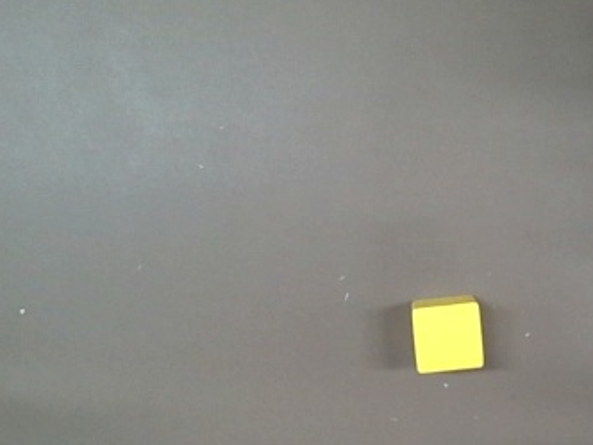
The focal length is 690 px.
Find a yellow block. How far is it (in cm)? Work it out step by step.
Pixel: (445, 324)
Opposite edges: (444, 299), (451, 370)
Size in pixels = √((451 - 444)² + (370 - 299)²) = 71 px
True size ≈ 5.3 cm
Depth = focal length · true size / size in pixels = 690 · 5.3 / 71 = 51.5 cm
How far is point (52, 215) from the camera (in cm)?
55.4
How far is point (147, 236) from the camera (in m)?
0.555
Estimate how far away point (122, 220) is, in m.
0.554
